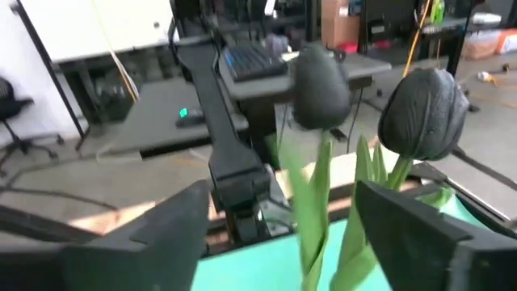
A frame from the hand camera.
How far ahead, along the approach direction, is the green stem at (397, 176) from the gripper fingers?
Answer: approximately 3 cm
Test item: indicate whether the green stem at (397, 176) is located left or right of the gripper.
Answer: right
